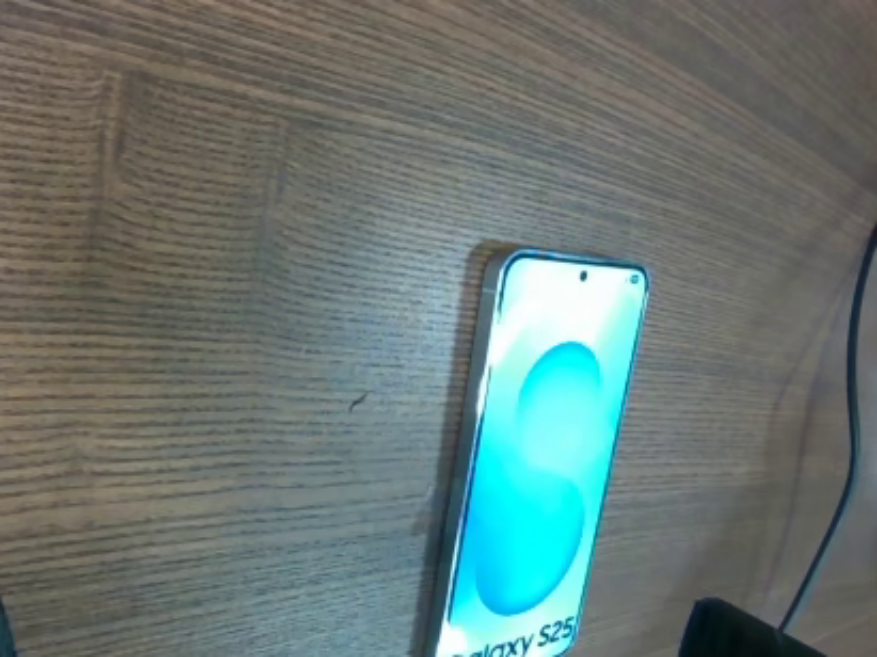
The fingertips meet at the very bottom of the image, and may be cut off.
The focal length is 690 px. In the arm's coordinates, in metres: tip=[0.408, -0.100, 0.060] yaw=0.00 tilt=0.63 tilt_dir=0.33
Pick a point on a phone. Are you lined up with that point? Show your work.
Phone: pixel (562, 301)
Spot straight below the gripper: (163, 462)
Gap right in the image ≈ 0.121 m
Gap up in the image ≈ 0.029 m
Image right, in the arm's axes = (cos(yaw), sin(yaw)) = (cos(0.00), sin(0.00)) = (1.000, 0.000)
Image up, in the arm's axes = (-sin(yaw), cos(yaw)) = (0.000, 1.000)
Move = gap right × image right + gap up × image up = 0.121 × (1.000, 0.000) + 0.029 × (0.000, 1.000) = (0.121, 0.029) m
Goal = tip + move = (0.408, -0.100) + (0.121, 0.029) = (0.529, -0.071) m
Length of the move = √(0.121² + 0.029²) = 0.124 m
Lined up (within 0.02 m)? 0.124 ≥ 0.02, so no
